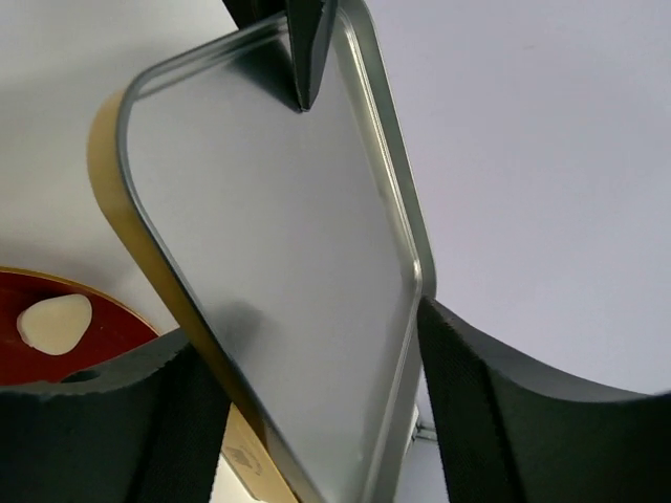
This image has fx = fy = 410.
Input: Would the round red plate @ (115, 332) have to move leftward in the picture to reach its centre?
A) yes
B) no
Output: B
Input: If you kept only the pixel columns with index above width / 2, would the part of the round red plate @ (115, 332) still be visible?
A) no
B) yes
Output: A
